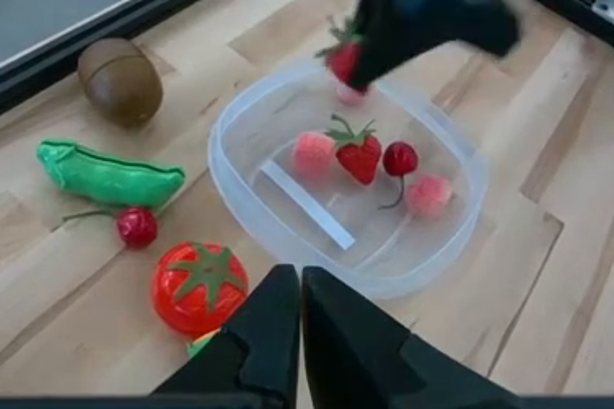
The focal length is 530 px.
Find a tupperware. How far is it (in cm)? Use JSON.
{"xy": [354, 176], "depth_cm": 37.9}
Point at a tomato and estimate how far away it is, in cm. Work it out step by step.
Location: (199, 289)
Edges: (166, 321), (228, 249)
Size in the image = √((228 - 166)² + (321 - 249)²) = 95 px
True size ≈ 5.1 cm
Distance = focal length × true size / size in the image = 530 × 5.1 / 95 = 28.5 cm
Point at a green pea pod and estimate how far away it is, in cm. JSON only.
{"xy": [113, 173], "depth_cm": 32.6}
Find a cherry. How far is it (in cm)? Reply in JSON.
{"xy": [139, 228], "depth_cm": 31.9}
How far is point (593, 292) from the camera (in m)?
0.382
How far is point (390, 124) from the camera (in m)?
0.428
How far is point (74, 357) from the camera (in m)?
0.287
